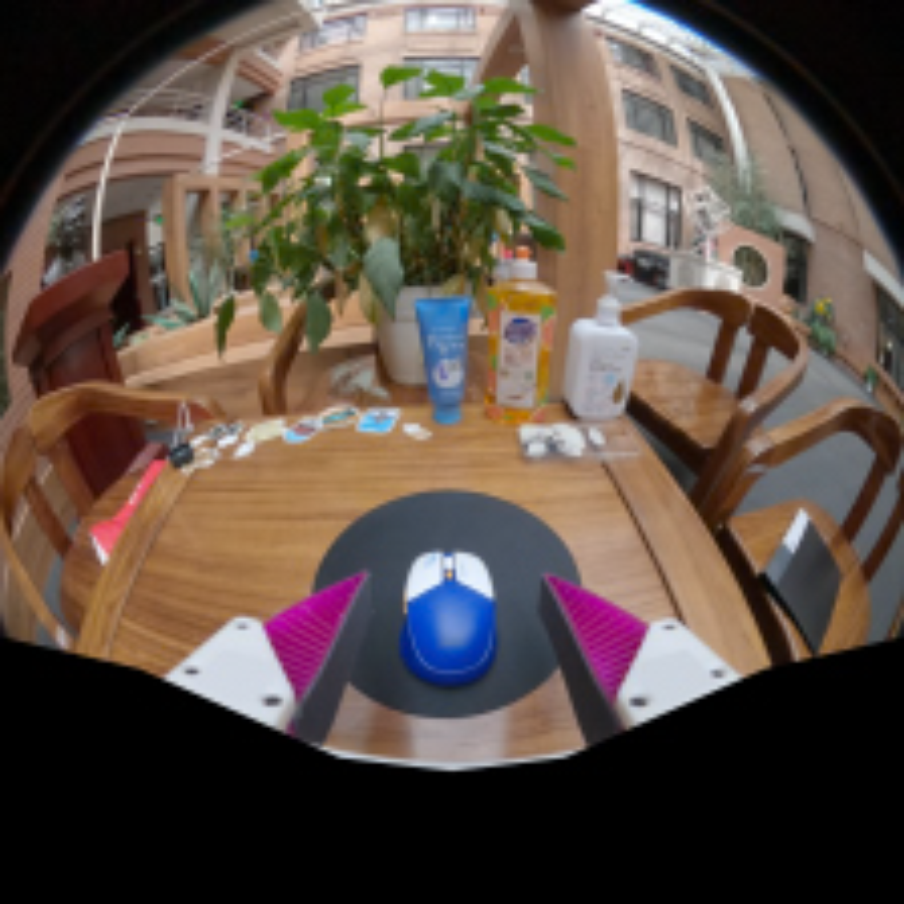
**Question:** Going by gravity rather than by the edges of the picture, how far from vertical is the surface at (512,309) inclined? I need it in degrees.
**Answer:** 1°.

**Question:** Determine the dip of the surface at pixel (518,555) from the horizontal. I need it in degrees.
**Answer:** 1°.

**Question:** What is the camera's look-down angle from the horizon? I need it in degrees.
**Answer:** 36°.

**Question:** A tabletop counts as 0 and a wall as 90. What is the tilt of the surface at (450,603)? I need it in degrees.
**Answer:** 2°.

